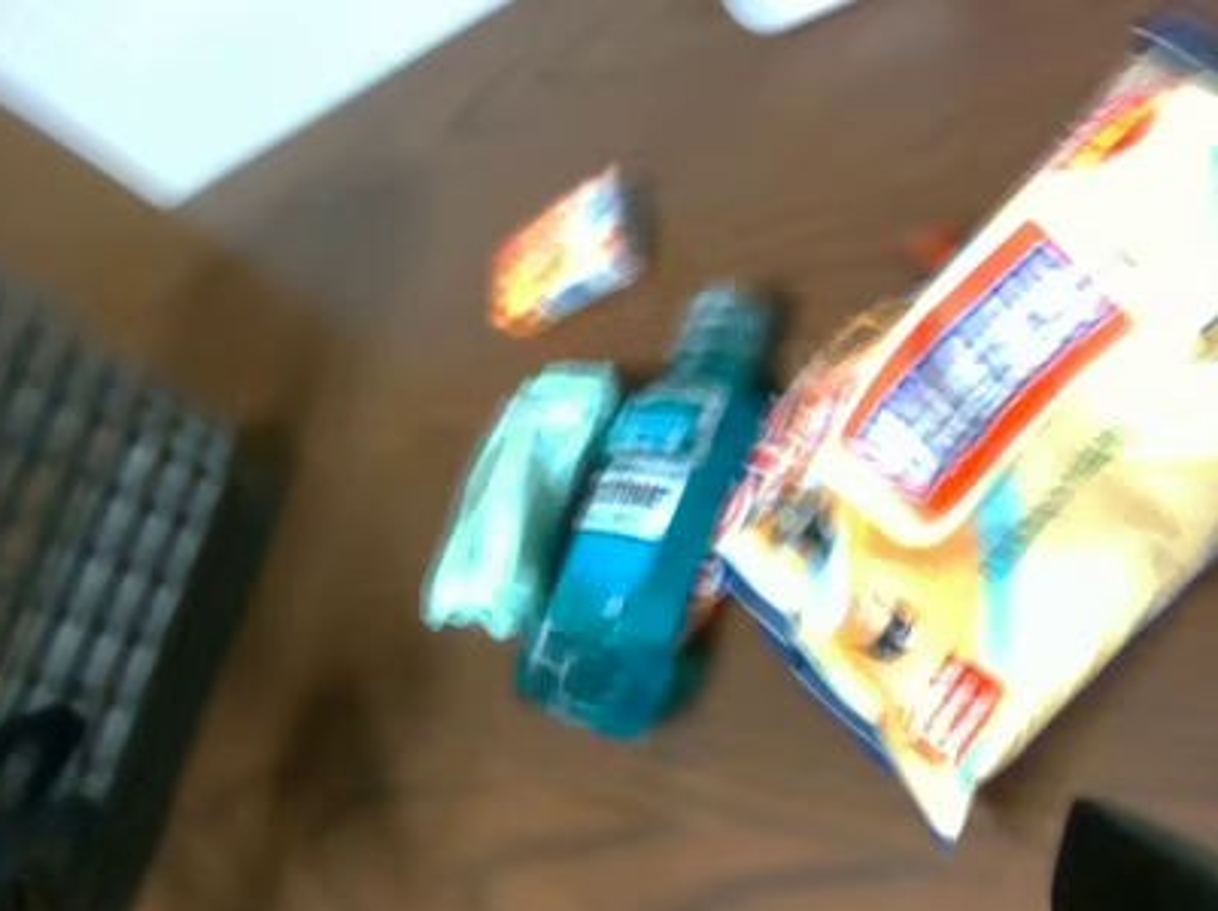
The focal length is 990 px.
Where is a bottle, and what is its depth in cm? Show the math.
Pixel: (605, 669)
Edge pixels: (582, 723), (754, 298)
Apparent size = √((754 - 582)² + (723 - 298)²) = 458 px
Physical size ≈ 17.4 cm
Depth = focal length · physical size / apparent size = 990 · 17.4 / 458 = 37.6 cm
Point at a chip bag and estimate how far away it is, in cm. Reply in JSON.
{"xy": [1031, 453], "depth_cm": 26.7}
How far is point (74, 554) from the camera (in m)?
0.532
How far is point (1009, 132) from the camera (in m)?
0.362
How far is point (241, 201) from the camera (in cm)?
89.7
